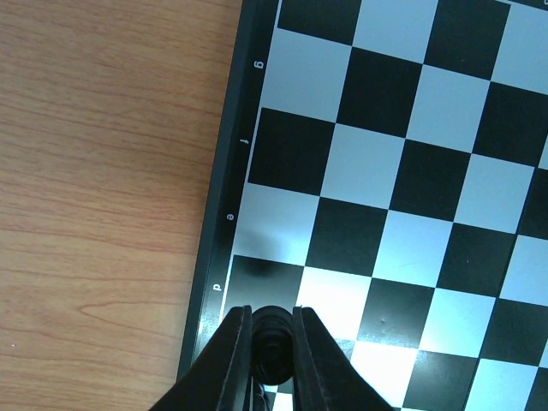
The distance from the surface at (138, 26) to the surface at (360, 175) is 116 millimeters.
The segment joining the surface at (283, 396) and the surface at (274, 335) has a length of 80 millimeters.
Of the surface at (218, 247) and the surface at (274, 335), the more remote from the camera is the surface at (218, 247).
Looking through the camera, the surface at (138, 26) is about 144 millimeters away.
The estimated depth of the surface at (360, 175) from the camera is 144 millimeters.
